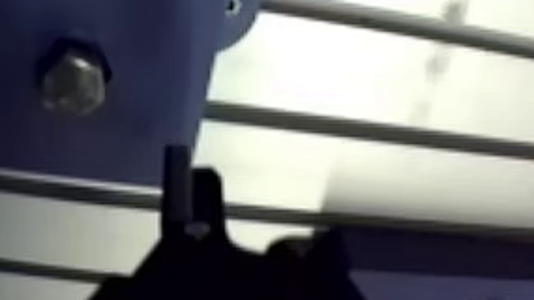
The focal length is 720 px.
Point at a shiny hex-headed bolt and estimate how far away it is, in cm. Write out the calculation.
Pixel: (74, 75)
Opposite edges: (40, 78), (109, 78)
Size in pixels = 109 - 40 = 69 px
Physical size ≈ 1.8 cm
Depth = focal length · physical size / size in pixels = 720 · 1.8 / 69 = 18.8 cm
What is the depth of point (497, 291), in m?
0.345
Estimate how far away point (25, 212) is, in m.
0.307
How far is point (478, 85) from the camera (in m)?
0.283
